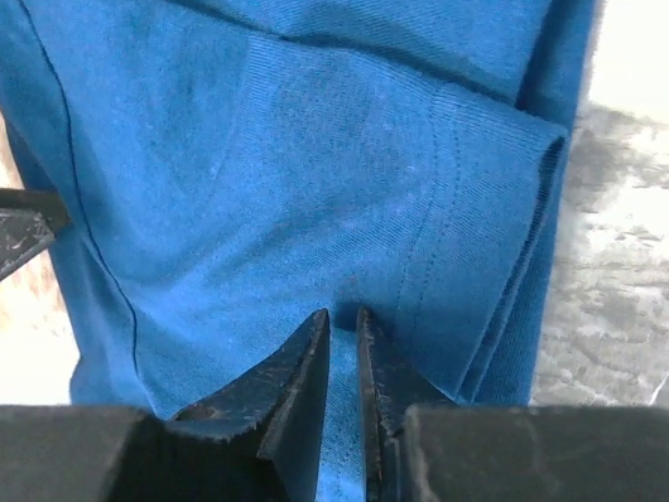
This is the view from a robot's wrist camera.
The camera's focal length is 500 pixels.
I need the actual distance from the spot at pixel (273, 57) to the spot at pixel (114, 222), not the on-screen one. 11.0cm
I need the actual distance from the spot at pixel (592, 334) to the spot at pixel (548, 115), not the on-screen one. 5.3cm
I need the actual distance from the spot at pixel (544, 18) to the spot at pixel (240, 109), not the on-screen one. 8.5cm
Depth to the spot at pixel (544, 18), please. 9.7cm
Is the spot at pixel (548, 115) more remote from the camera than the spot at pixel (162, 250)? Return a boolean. false
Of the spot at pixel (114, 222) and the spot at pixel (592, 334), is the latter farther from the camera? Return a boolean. false
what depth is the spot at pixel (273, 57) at 13.3cm
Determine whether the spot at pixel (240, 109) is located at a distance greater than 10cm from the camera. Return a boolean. true
